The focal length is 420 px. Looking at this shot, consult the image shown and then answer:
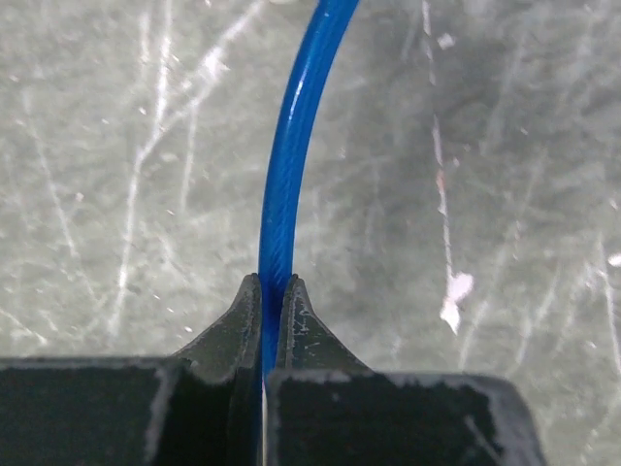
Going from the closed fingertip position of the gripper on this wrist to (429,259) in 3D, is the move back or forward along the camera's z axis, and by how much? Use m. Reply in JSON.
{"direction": "forward", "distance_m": 0.077}

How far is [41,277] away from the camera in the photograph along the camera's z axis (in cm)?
24.5

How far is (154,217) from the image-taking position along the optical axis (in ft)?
0.772

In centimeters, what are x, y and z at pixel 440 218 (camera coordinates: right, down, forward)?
(6.8, -0.7, 22.3)

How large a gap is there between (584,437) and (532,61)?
202 mm

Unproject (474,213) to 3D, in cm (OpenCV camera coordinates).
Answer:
(8.6, -1.0, 22.1)

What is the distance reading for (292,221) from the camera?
139 millimetres

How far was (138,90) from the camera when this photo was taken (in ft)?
0.746

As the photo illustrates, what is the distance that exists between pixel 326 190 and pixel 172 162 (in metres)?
0.087

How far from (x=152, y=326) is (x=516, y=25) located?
253mm

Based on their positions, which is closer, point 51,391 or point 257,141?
point 51,391

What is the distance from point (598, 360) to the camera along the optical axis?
0.738ft

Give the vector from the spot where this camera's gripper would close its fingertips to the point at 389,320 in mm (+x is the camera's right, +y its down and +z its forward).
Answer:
(54, 30, 83)

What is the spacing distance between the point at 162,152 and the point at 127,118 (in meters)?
0.027

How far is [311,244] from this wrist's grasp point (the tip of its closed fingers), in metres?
0.083

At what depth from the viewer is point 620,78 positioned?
0.683 ft

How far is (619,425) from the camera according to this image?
0.749ft

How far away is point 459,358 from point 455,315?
2.5 cm

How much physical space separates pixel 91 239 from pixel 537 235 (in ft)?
0.808

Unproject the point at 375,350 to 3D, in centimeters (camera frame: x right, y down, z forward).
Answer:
(3.6, 6.6, 23.4)

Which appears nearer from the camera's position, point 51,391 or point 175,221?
point 51,391

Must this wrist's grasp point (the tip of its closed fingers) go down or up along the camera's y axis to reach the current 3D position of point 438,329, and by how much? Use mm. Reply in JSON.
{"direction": "down", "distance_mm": 34}

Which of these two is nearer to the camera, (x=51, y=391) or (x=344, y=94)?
(x=51, y=391)

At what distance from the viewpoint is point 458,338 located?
0.230 metres

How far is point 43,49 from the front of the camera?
0.229m
